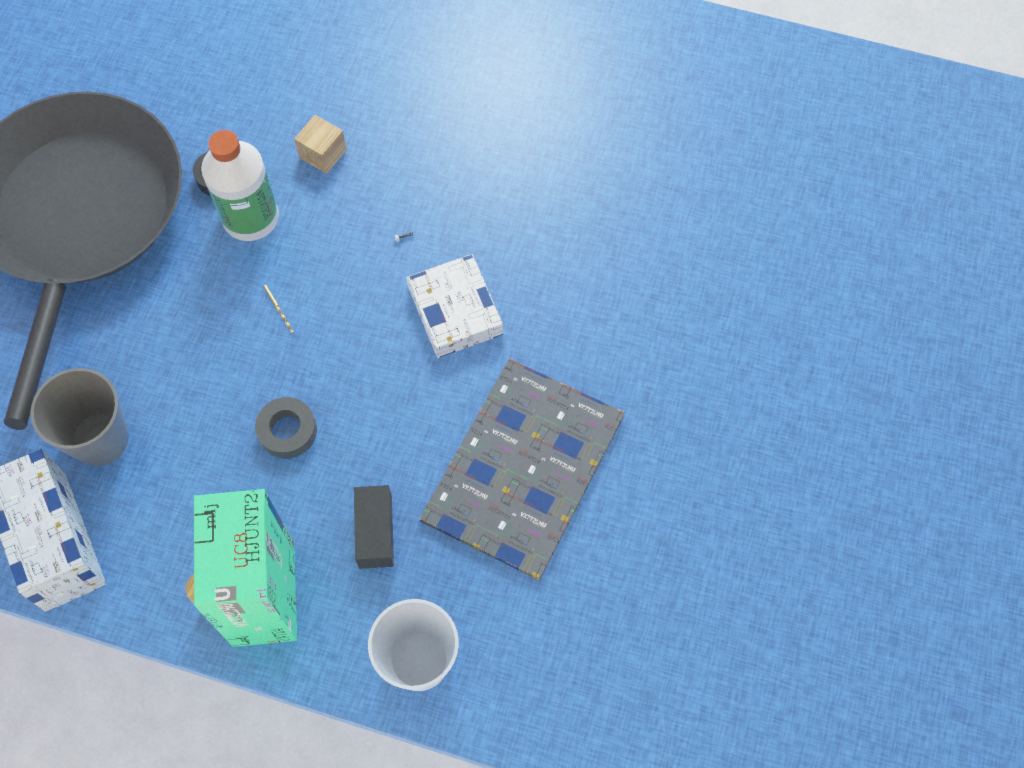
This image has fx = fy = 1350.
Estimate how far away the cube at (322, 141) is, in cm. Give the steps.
Real span ≈ 5.1 cm
Edge pixels: (306, 161), (335, 126)
Span in pixels = √((335 − 306)² + (161 − 126)²) = 45 px
Depth = focal length × real span ÷ span in pixels = 1350 × 5.1 ÷ 45 = 153.0 cm
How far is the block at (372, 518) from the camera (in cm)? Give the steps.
Real span ≈ 7.9 cm
Edge pixels: (372, 486), (374, 567)
Span in pixels = √((374 − 372)² + (567 − 486)²) = 81 px
Depth = focal length × real span ÷ span in pixels = 1350 × 7.9 ÷ 81 = 131.7 cm
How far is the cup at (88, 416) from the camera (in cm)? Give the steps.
Real span ≈ 9.7 cm
Edge pixels: (39, 389), (128, 438)
Span in pixels = √((128 − 39)² + (438 − 389)²) = 102 px
Depth = focal length × real span ÷ span in pixels = 1350 × 9.7 ÷ 102 = 128.4 cm
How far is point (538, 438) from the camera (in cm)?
136.8
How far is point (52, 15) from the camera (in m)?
1.595
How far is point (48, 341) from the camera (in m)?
1.374
